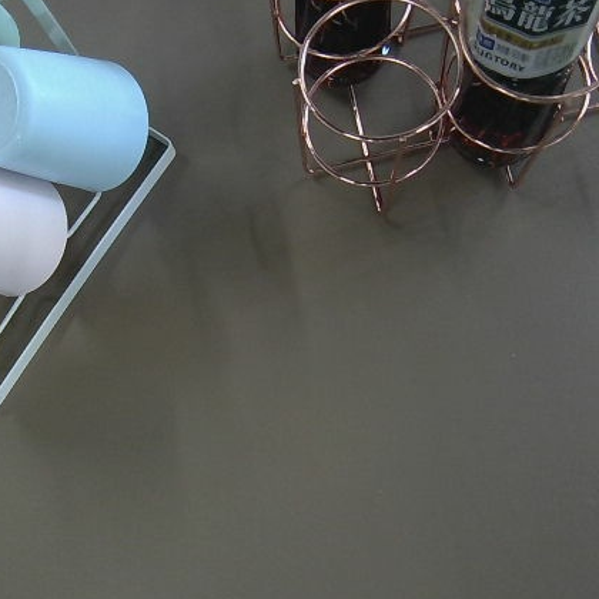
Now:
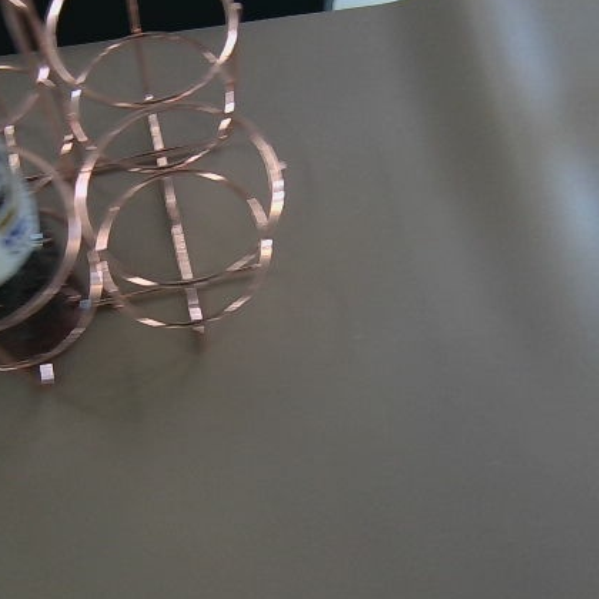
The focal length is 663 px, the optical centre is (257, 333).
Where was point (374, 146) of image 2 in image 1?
out of view
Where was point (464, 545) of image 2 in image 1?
out of view
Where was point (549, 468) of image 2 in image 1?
out of view
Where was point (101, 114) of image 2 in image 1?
out of view
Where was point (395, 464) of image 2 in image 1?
out of view
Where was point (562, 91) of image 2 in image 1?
out of view
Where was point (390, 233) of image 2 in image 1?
out of view
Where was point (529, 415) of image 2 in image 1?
out of view
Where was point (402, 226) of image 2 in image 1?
out of view
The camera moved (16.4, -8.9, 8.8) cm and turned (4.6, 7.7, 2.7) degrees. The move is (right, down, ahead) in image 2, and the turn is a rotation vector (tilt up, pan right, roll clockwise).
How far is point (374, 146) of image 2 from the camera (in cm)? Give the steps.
Same point in image 1: out of view, so can't triangulate
Depth ≈ 41.9 cm
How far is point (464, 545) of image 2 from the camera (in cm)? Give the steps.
Same point in image 1: out of view, so can't triangulate
Depth ≈ 36.0 cm
